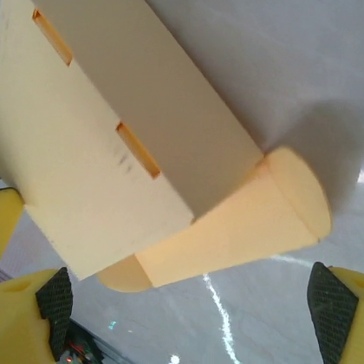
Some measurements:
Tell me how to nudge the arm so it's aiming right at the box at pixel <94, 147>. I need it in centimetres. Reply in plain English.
The offset is 3.5 cm left and 2.1 cm up.

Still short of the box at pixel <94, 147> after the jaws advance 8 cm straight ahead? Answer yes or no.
no

